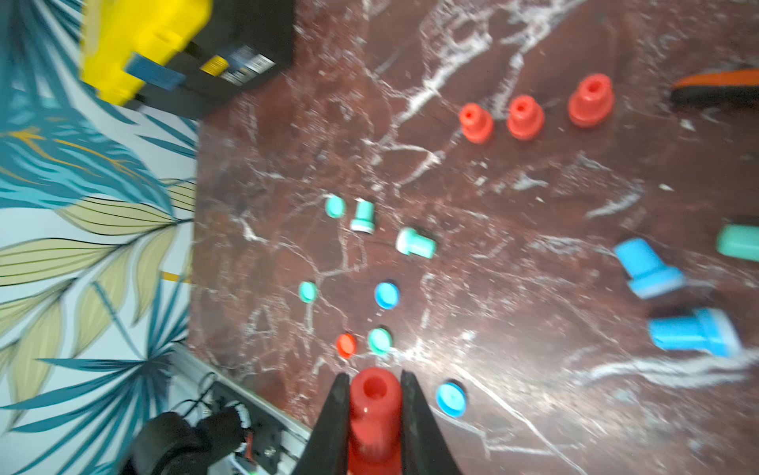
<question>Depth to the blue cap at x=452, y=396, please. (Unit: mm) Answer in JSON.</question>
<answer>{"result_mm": 262}</answer>
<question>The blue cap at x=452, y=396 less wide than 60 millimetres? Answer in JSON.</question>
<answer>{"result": true}</answer>
